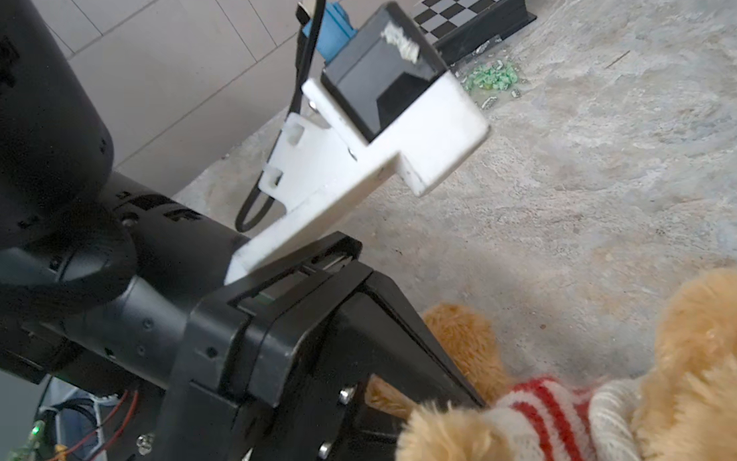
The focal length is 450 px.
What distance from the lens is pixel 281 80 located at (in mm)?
728

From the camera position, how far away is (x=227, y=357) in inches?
4.68

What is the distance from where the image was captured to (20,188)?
0.13m

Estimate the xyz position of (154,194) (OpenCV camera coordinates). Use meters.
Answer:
(-0.077, -0.012, 0.181)

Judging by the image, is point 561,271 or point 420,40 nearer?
point 420,40

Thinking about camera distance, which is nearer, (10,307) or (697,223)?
(10,307)

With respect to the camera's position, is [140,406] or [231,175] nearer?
[140,406]

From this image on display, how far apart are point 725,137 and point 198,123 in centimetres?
65.3

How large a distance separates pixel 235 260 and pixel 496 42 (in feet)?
1.54

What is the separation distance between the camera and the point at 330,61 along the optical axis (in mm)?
136

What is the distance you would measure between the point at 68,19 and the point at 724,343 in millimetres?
703

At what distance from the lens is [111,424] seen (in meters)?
0.41

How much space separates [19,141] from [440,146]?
4.13 inches

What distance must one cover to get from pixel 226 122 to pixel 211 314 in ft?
2.11

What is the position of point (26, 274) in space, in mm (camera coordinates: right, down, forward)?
(-100, 12, 153)

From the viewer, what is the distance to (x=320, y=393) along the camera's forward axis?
5.68 inches

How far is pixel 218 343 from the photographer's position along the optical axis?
11.9 cm

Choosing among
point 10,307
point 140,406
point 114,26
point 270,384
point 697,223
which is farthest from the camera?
point 114,26

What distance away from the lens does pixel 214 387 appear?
12.1cm

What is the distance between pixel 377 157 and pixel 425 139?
1.5cm

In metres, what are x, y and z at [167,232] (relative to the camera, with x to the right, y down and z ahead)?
(-0.066, 0.001, 0.164)

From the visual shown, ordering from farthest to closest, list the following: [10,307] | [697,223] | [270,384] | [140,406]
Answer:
1. [140,406]
2. [697,223]
3. [10,307]
4. [270,384]

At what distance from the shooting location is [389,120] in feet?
0.44
